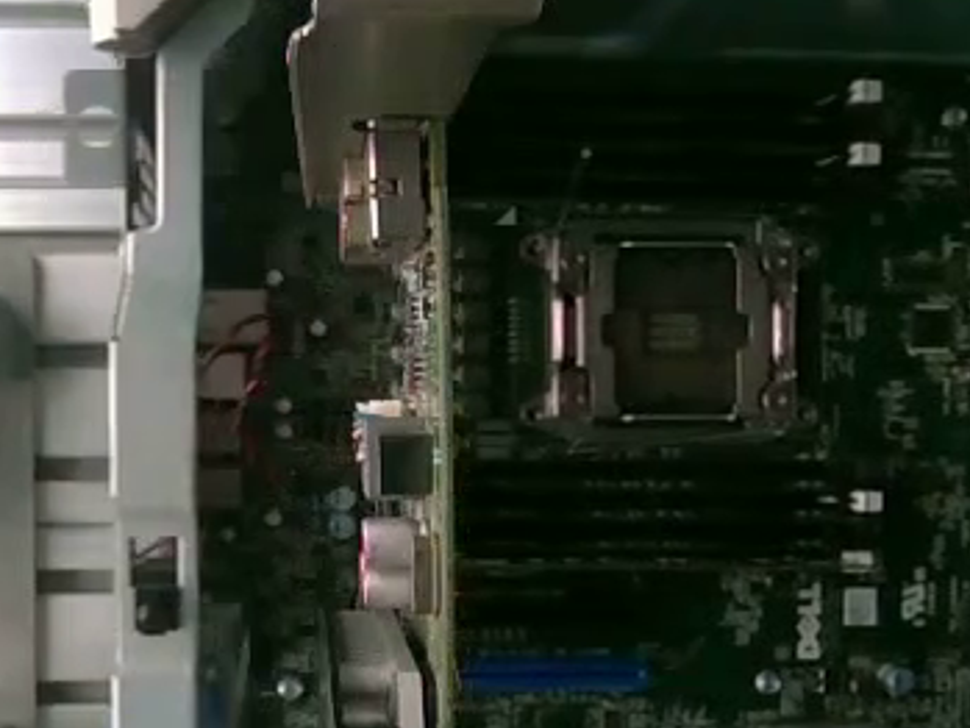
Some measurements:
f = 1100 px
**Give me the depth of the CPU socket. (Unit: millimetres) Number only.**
371

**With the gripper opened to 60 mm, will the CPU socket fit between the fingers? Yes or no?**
no

